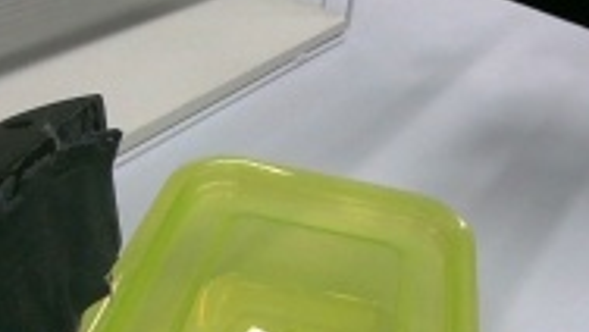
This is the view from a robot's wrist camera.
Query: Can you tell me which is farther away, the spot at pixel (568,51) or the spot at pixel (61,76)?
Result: the spot at pixel (568,51)
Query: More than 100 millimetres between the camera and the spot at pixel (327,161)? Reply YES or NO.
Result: YES
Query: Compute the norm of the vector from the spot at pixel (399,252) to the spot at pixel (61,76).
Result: 198 millimetres
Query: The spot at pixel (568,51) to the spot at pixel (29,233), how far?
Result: 492 millimetres
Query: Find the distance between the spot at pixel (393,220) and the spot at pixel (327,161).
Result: 90 millimetres
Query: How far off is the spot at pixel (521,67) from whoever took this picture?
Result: 464 millimetres
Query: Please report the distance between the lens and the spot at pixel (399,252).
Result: 271 millimetres
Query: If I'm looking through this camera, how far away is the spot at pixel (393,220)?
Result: 267 millimetres
